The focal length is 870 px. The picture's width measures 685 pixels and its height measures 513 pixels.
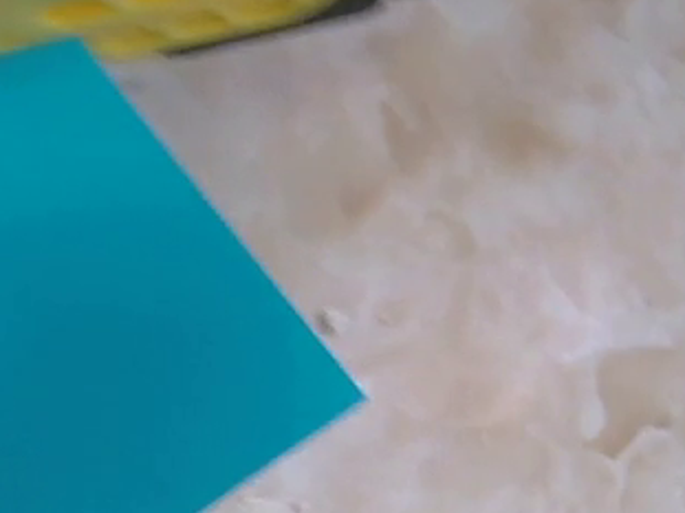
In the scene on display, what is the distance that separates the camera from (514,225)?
0.241 metres

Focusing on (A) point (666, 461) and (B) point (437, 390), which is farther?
(A) point (666, 461)

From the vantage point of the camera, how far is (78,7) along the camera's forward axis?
12.4 centimetres

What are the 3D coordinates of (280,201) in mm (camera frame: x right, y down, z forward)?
(-15, -12, 202)

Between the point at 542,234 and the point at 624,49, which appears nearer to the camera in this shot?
the point at 542,234

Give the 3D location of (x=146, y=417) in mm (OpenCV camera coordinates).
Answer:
(-40, 32, 171)

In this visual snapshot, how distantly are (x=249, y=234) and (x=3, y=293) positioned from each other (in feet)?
0.186

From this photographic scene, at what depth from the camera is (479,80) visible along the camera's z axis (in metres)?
0.248

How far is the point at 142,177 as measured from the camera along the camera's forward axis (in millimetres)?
183

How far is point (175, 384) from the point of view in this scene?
0.176 meters

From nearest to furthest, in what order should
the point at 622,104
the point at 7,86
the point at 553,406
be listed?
the point at 7,86 → the point at 553,406 → the point at 622,104

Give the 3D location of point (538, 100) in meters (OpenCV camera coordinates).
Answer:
(0.056, -0.045, 0.259)

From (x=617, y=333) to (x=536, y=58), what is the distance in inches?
3.29

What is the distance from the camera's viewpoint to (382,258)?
0.701 ft

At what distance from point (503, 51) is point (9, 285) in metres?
0.157

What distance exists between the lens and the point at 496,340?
0.227m

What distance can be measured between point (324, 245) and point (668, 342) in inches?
4.71

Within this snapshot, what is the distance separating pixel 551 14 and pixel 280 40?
3.91 inches

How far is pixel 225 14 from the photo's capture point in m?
0.145

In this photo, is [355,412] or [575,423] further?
[575,423]

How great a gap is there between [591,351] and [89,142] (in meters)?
0.147

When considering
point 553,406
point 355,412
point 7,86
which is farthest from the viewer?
point 553,406

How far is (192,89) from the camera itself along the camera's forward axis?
0.648 ft
